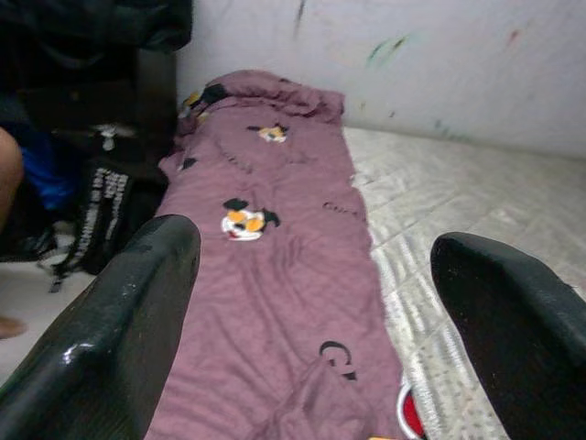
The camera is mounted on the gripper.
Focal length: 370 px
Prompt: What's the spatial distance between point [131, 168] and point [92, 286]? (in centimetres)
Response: ~104.8 centimetres

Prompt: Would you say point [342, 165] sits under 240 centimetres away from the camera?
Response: yep

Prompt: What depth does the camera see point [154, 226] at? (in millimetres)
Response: ~89 millimetres

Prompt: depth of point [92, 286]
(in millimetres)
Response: ~66 millimetres

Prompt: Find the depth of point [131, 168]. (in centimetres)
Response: ~101.9 centimetres

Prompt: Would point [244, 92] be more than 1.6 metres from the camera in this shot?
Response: nope

